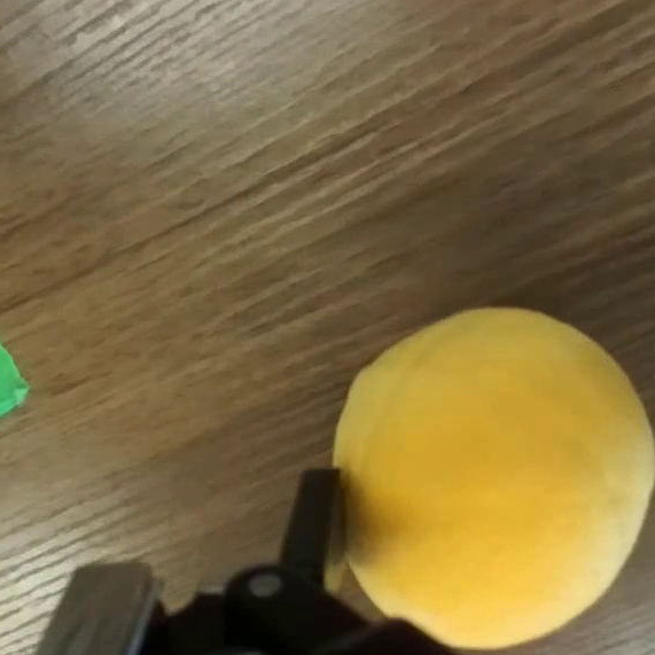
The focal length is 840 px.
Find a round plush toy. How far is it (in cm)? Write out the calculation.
Pixel: (493, 450)
Edge pixels: (473, 310), (521, 641)
Apparent size = √((521 - 473)² + (641 - 310)²) = 334 px
Real size ≈ 6.6 cm
Depth = focal length × real size / apparent size = 840 × 6.6 / 334 = 16.6 cm
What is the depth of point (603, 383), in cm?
16.4
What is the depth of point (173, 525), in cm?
22.6
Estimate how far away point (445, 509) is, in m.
0.155
